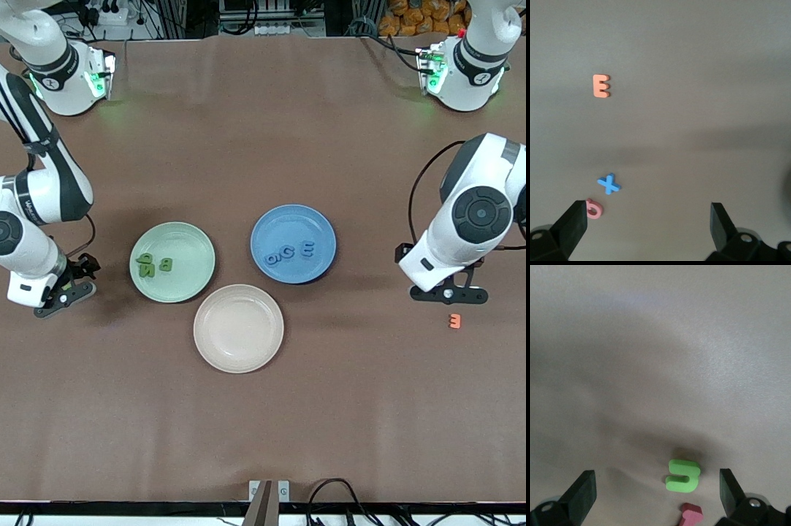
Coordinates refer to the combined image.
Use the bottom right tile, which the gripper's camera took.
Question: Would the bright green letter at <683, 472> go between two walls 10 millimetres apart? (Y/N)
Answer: N

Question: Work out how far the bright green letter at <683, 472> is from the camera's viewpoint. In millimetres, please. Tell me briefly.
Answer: 159 millimetres.

